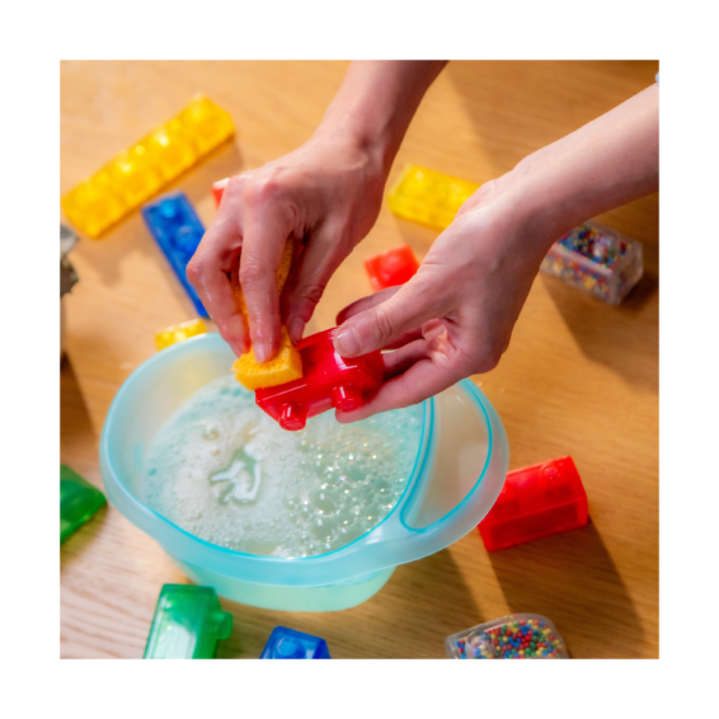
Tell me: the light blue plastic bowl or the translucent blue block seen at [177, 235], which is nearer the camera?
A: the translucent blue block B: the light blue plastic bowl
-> B
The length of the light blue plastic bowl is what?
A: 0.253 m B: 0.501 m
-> A
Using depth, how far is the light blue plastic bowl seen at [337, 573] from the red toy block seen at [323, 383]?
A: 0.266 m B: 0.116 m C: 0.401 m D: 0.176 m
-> B
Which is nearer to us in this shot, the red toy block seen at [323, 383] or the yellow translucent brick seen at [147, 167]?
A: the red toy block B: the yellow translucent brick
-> A
